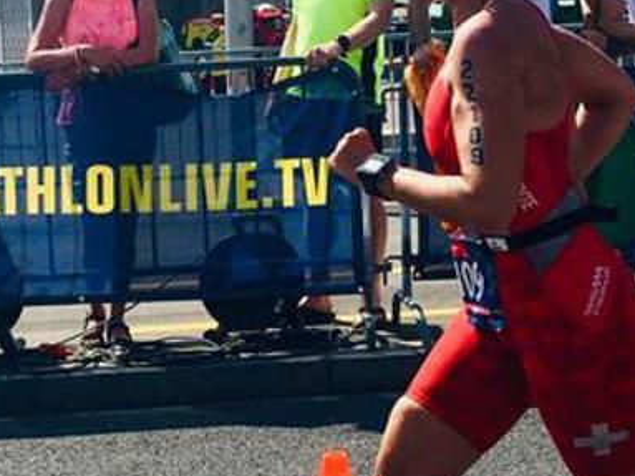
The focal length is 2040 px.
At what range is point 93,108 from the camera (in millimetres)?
9239

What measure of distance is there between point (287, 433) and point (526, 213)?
4148mm

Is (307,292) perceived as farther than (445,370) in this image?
Yes

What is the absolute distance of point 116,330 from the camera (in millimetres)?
9529

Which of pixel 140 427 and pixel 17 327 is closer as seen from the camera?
pixel 140 427

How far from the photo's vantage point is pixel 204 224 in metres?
9.34

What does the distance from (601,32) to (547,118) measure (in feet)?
18.5

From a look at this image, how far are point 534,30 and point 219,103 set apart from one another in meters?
4.98

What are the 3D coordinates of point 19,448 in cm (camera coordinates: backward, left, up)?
(-825, 122, -86)

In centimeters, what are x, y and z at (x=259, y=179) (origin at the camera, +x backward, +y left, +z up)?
(-936, 27, 26)

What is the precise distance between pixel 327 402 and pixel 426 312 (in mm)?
1640

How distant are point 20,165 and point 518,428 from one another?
8.72ft

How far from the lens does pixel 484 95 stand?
4245mm

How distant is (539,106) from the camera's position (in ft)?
14.1

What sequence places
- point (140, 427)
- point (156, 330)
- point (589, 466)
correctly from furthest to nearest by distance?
point (156, 330) > point (140, 427) > point (589, 466)

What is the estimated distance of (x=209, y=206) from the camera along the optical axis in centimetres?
933

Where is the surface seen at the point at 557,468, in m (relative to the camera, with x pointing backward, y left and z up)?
(-7.51, -0.89, -0.85)

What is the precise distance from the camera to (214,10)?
145 ft

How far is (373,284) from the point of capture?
951 cm

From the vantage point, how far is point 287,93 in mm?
9291

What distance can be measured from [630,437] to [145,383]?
16.2 ft

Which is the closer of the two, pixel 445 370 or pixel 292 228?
pixel 445 370

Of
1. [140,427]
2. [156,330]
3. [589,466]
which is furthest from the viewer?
[156,330]
